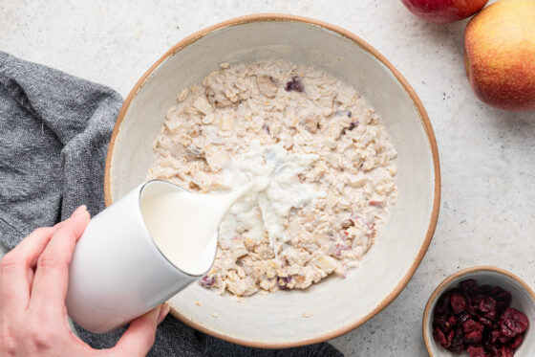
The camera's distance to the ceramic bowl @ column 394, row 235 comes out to 598mm.
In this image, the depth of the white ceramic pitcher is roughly 464mm.
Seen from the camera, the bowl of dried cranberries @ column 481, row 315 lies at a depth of 605mm.
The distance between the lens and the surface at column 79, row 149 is 613mm.
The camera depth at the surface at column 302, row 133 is 606mm.
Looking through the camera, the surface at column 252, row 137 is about 608mm away.
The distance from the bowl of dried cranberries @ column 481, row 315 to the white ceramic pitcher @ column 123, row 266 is 294mm.
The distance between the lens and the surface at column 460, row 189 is 627mm.
